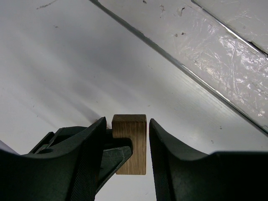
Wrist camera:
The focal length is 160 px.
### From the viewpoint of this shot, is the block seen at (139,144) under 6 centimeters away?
no

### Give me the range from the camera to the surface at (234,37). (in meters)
0.265 meters

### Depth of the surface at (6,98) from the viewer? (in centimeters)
54.6 centimeters

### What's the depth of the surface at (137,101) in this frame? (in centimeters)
38.5 centimeters

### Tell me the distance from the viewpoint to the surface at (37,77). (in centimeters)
45.6 centimeters

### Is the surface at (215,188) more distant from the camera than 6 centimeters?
no

